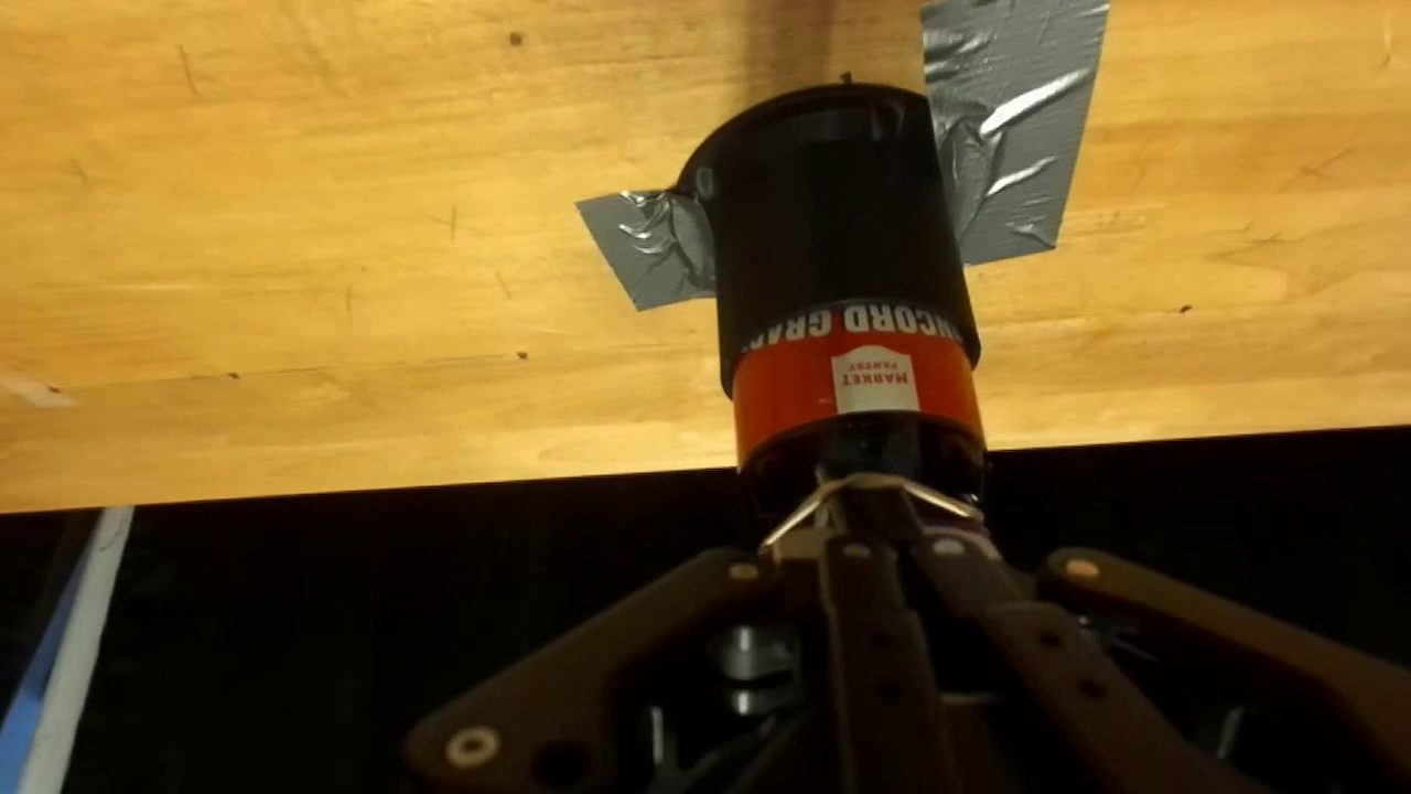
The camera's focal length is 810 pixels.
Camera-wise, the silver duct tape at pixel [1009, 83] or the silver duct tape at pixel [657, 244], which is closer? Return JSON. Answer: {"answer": "silver duct tape at pixel [1009, 83]"}
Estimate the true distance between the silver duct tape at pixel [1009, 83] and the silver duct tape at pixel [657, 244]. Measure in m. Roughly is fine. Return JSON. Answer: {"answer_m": 0.13}
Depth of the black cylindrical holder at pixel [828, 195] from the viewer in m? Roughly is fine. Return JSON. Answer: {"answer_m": 0.24}
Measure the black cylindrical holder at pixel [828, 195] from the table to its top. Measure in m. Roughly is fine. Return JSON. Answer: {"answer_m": 0.06}
